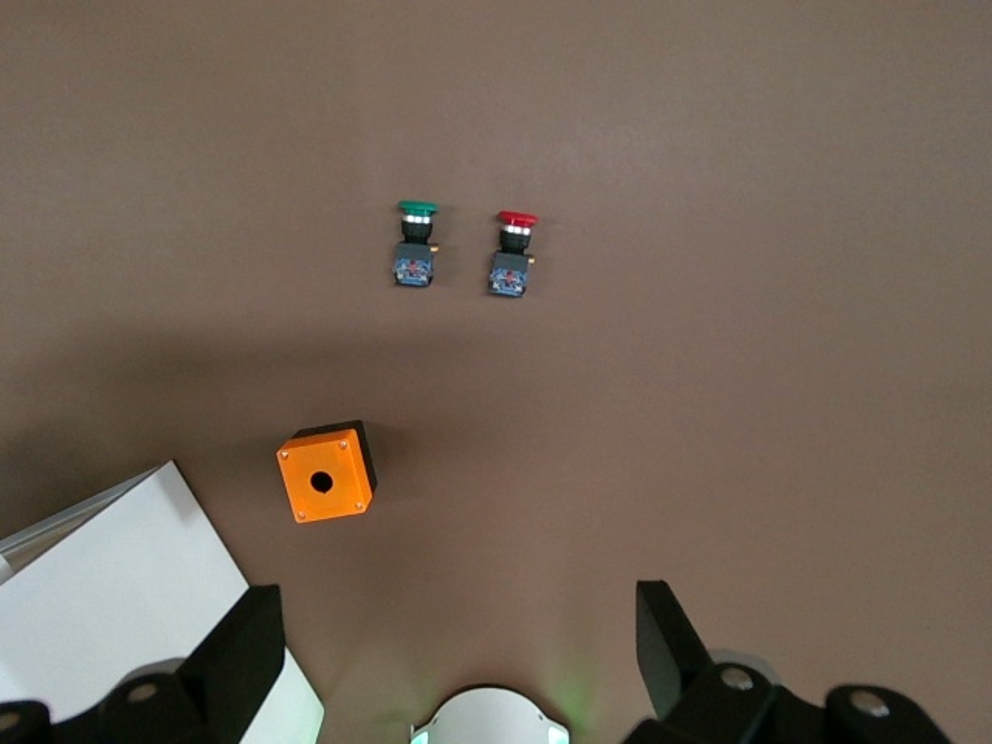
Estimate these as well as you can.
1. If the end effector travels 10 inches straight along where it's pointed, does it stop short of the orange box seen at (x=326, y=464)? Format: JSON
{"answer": true}
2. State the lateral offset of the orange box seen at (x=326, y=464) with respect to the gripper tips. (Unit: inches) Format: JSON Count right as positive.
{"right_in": -6.0}
